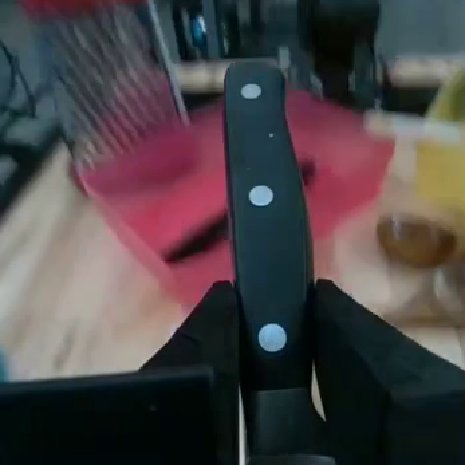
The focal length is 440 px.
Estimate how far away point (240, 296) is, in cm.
9.4
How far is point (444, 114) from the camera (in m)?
0.497
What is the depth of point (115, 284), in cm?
39.1
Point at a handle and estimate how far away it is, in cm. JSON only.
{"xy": [270, 232], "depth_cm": 10.1}
